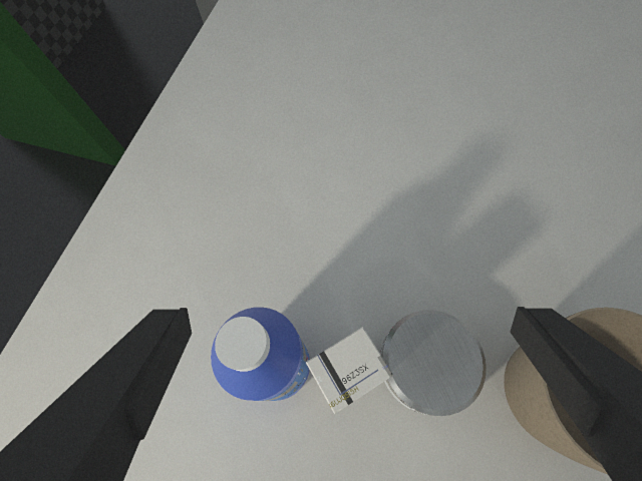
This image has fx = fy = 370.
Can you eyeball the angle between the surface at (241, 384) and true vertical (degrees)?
About 33°.
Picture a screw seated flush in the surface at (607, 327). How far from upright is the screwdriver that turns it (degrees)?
About 85°.
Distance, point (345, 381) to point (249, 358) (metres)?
About 0.065 m.
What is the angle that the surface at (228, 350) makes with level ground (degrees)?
About 0°.
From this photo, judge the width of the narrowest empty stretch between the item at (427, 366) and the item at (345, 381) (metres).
About 0.006 m.
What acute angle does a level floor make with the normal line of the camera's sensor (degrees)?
About 66°.
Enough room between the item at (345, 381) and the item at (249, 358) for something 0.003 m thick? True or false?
True.
